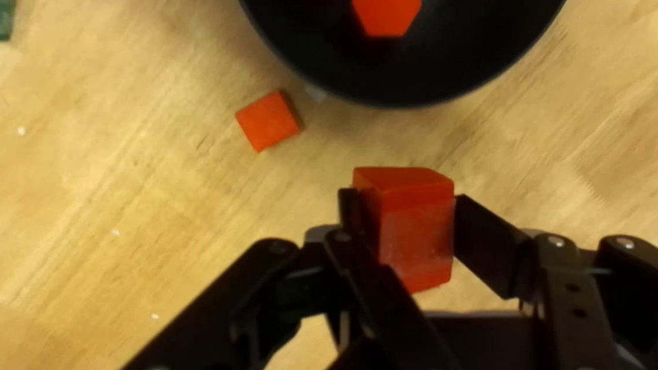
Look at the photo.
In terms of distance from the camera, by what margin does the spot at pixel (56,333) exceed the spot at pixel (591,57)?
0.062 m
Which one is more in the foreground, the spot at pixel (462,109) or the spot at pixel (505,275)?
the spot at pixel (505,275)
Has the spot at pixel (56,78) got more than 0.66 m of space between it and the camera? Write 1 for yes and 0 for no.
0
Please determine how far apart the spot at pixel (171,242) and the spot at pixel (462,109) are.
0.226 m
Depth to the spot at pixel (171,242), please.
0.314 m
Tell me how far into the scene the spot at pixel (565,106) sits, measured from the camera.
0.286 m
